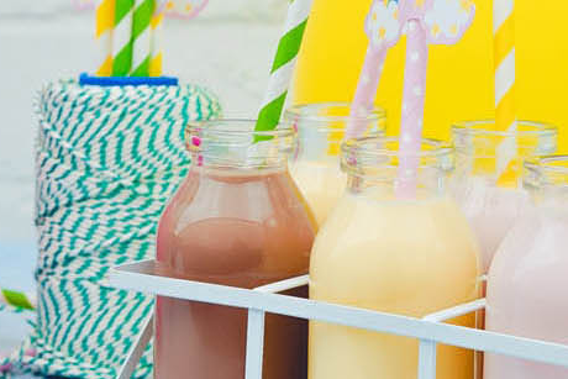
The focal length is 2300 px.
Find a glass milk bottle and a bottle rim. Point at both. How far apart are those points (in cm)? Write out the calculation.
Glass milk bottle: pixel (494, 175), depth ≈ 85.4 cm
Bottle rim: pixel (394, 152), depth ≈ 79.4 cm
Difference across the image ≈ 3.9 cm
Depth difference = 85.4 - 79.4 = 6.0 cm
Straight-line distance = sqrt(difference across the image^2 + depth difference^2) = sqrt(3.9^2 + 6.0^2) = 7.2 cm
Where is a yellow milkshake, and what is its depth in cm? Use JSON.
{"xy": [324, 152], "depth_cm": 89.5}
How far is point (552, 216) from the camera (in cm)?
75.6
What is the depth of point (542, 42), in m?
1.024
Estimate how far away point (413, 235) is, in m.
0.779
